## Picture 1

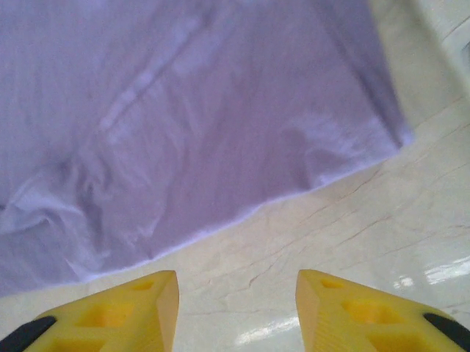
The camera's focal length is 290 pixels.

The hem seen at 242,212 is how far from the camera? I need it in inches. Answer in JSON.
{"estimate_in": 8.5}
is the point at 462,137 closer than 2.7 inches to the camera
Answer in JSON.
{"estimate": false}
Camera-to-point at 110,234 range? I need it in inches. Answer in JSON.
{"estimate_in": 10.5}
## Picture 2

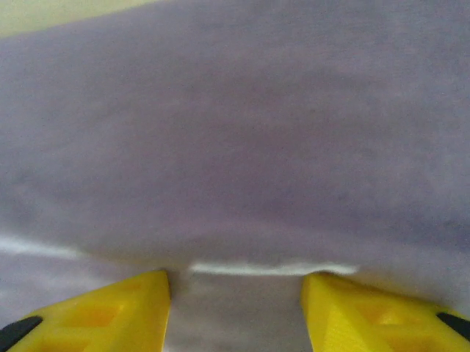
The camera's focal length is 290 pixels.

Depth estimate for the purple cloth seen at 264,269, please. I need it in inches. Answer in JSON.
{"estimate_in": 3.5}
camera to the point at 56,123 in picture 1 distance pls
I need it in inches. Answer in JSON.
{"estimate_in": 10.4}
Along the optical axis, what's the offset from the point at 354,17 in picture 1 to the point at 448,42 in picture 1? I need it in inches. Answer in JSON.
{"estimate_in": -1.1}
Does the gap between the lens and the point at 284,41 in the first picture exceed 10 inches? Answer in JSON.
{"estimate": false}
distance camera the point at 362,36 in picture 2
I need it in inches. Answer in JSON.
{"estimate_in": 2.5}
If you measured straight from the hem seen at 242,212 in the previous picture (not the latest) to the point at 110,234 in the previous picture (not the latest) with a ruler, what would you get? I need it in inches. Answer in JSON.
{"estimate_in": 5.2}
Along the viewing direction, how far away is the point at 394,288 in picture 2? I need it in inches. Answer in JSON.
{"estimate_in": 3.4}
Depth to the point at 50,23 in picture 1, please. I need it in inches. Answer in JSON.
{"estimate_in": 9.6}
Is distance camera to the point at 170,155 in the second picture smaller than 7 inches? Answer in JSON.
{"estimate": true}
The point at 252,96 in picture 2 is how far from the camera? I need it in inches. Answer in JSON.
{"estimate_in": 2.7}
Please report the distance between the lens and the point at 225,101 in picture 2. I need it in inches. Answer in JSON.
{"estimate_in": 2.8}
